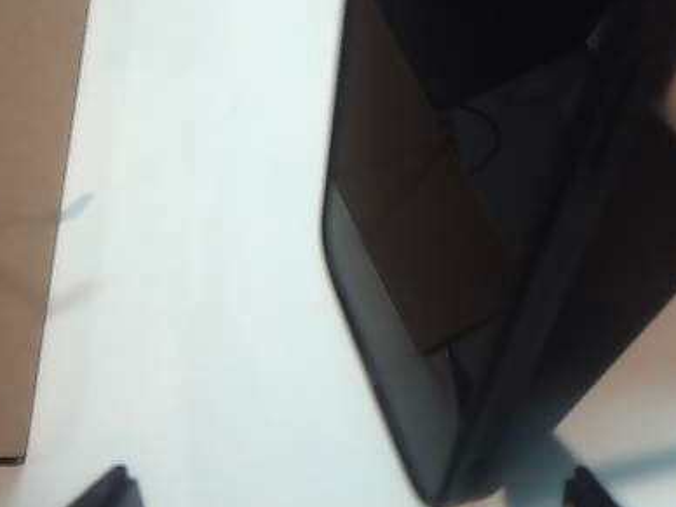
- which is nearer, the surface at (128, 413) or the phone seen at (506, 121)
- The phone seen at (506, 121).
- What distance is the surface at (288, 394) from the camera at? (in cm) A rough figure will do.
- Approximately 23 cm.
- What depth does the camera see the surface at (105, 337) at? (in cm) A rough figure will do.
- Approximately 34 cm.
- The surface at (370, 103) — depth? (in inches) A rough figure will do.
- Approximately 6 in.
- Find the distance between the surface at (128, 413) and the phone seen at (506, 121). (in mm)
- Approximately 241 mm.
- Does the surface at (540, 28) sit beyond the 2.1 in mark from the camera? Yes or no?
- Yes.
